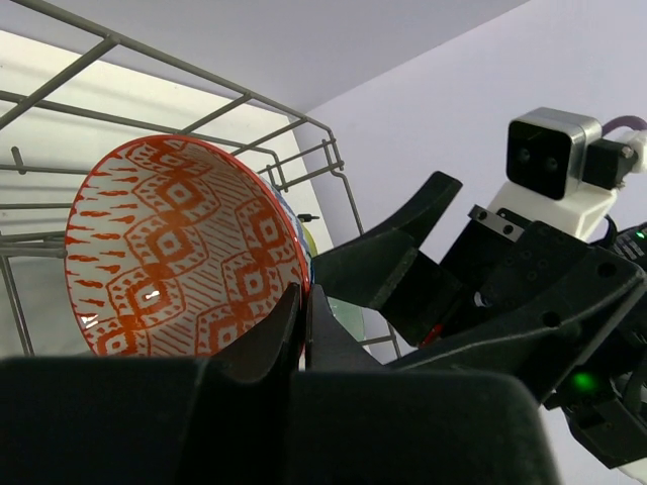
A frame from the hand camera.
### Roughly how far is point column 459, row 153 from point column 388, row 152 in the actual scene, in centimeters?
About 12.4 centimeters.

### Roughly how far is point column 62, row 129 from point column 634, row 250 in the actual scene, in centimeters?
About 41.4 centimeters.

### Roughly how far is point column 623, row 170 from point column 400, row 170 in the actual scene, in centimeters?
About 52.8 centimeters.

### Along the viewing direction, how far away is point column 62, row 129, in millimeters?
The depth is 314 millimeters.

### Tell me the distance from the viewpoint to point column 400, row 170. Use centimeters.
Close to 72.0 centimeters.

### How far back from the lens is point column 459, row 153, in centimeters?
Somewhere near 67.9 centimeters.

